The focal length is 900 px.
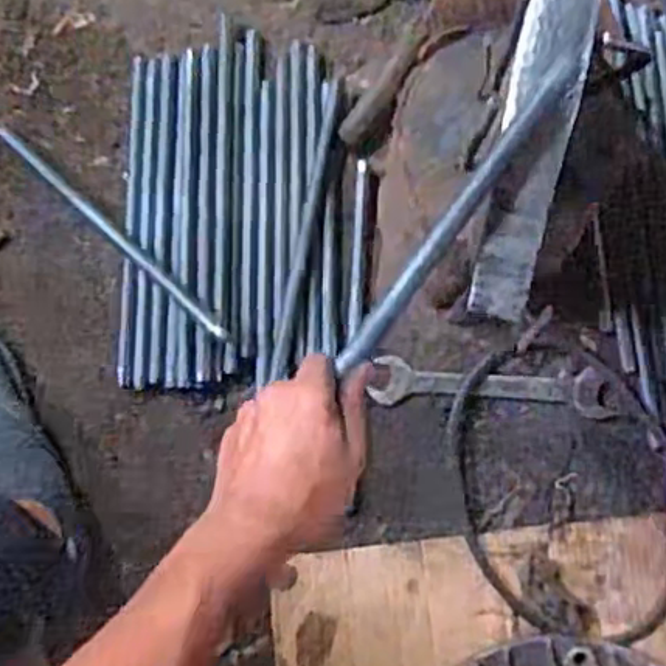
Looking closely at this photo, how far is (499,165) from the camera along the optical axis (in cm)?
54.7

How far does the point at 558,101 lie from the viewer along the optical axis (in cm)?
54.6

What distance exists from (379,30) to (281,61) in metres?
0.11

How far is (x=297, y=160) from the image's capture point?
89.0cm

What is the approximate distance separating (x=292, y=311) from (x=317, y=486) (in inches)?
15.22

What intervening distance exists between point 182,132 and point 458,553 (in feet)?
1.60

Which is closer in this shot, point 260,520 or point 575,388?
point 260,520

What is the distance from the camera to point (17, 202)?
909 mm

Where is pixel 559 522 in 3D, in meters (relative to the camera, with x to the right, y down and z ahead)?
(0.214, 0.177, 0.844)

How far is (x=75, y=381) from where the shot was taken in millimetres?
868

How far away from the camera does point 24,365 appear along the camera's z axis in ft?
2.84

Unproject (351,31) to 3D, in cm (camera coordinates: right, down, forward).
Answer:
(2.0, -31.5, 91.9)

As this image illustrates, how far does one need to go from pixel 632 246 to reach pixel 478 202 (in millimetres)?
351

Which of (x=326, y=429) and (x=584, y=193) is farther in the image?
(x=584, y=193)

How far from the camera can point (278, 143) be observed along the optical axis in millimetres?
895

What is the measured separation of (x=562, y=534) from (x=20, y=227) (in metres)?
0.60

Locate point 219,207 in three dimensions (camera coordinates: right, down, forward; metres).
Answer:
(-0.110, -0.124, 0.880)

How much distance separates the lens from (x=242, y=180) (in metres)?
0.89

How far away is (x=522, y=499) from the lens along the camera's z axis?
85.0 cm

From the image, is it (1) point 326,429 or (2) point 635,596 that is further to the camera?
(2) point 635,596

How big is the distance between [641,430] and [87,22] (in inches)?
27.39
